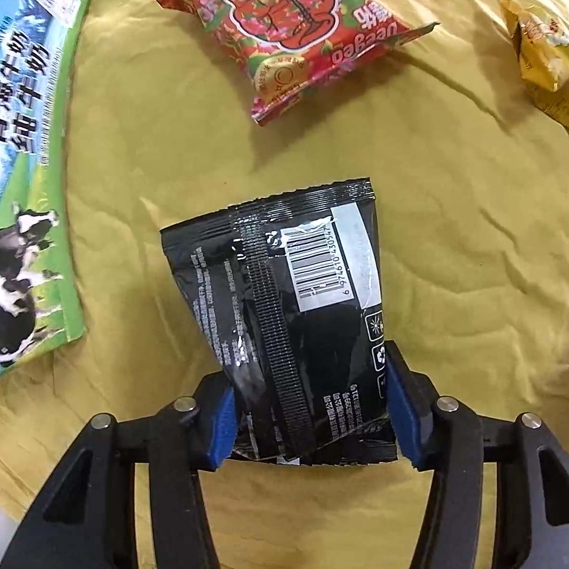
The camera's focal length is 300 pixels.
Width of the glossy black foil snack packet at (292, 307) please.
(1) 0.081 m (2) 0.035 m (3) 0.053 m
3
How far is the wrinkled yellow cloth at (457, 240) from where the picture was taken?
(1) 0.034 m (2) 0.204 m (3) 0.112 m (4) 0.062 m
3
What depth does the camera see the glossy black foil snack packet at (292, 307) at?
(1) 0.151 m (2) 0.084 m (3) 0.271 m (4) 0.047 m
2
